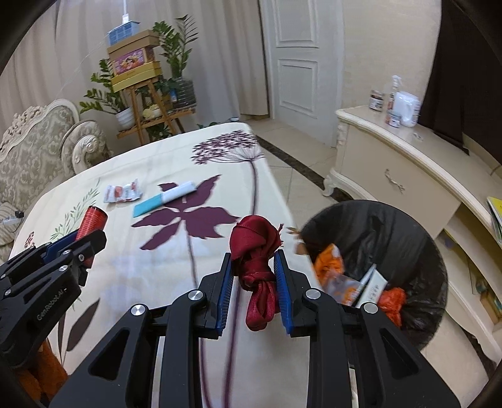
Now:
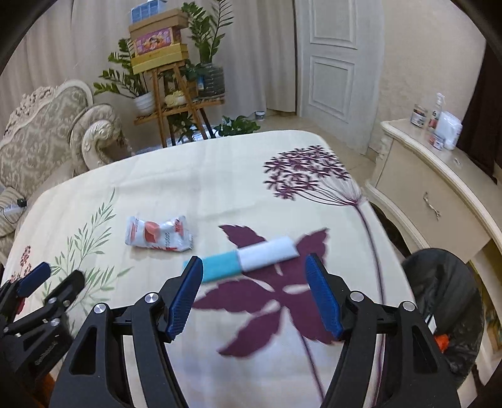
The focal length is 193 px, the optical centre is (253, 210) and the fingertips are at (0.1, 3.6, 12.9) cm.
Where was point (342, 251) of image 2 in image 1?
[228, 186]
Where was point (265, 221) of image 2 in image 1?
[184, 177]
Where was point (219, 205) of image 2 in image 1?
[161, 174]
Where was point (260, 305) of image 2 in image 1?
[169, 220]
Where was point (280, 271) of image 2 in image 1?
[185, 201]
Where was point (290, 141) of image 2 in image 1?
[221, 131]
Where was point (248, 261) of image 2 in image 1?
[166, 197]
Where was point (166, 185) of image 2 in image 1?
[132, 170]
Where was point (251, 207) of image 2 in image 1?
[177, 172]
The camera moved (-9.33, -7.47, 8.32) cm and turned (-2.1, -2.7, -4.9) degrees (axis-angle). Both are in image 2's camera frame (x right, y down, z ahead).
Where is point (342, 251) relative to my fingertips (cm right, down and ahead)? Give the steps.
In image 1: (228, 186)
Lens distortion: too large to triangulate
Depth by eye ~ 15.1 cm
Right of the camera ~ 7.6 cm
Down from the camera ~ 3.5 cm
Offset = (right, down, depth) - fingertips = (7.6, 3.5, 15.1) - (0.1, 3.6, 12.9) = (7.5, -0.1, 2.2) cm
Between the fingers? no
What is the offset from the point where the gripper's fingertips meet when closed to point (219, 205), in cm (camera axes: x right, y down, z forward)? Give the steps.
In image 1: (161, 174)
Lens distortion: too large to triangulate
Depth by eye ~ 20.1 cm
Right of the camera = (x - centre x) * depth / focal length = (219 - 253) * 20.1 / 193 = -3.5 cm
Down from the camera = (y - centre y) * depth / focal length = (205 - 210) * 20.1 / 193 = -0.5 cm
Offset = (right, down, depth) - fingertips = (-3.5, -0.5, 20.1) - (0.1, 3.6, 12.9) = (-3.6, -4.1, 7.2) cm
Between the fingers? no
